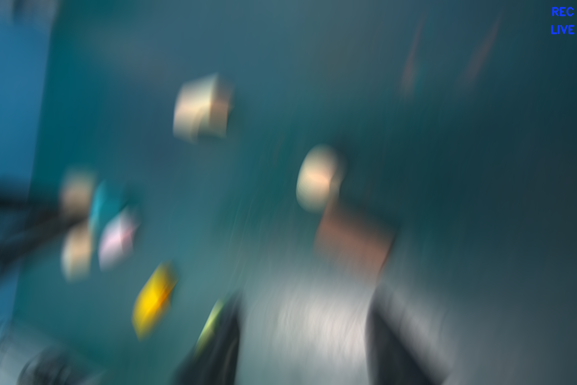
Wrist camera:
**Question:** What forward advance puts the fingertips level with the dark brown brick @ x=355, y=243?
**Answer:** About 8.3cm.

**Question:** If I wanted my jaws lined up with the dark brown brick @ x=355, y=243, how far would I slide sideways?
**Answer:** Right 4.8cm.

